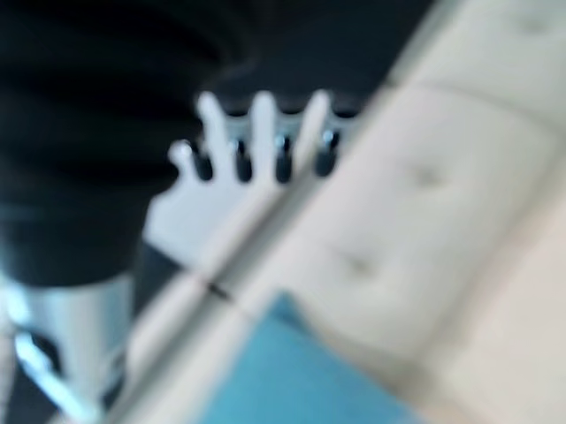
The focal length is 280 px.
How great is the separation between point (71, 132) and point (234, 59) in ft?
0.123

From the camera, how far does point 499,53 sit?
1.541 ft

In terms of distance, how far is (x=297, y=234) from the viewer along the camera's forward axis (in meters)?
0.497

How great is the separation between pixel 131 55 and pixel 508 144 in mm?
563

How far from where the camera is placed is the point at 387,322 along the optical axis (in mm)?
418

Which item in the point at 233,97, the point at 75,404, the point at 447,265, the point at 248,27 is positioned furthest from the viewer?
the point at 447,265

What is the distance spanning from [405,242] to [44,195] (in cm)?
46.4

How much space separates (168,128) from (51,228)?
0.048 m

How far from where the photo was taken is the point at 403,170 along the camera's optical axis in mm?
471

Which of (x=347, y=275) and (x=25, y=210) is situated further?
(x=347, y=275)

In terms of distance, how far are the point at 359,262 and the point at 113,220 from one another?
0.421 meters

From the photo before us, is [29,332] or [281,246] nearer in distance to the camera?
[29,332]

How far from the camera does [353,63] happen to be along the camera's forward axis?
0.249ft

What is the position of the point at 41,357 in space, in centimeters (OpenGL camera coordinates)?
(-9.5, -5.5, -11.5)

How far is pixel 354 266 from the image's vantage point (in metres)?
0.453

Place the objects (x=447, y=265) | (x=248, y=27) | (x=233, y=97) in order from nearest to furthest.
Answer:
(x=248, y=27)
(x=233, y=97)
(x=447, y=265)

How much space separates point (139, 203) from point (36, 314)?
2.43 inches

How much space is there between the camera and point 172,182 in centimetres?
7.8

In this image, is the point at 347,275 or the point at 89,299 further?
the point at 347,275

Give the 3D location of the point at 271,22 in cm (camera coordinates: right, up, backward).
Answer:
(0.0, 4.6, -6.3)

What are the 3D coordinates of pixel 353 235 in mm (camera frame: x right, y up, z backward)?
(140, -17, -467)

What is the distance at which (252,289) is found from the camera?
19.55 inches

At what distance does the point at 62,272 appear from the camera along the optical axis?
0.090 meters
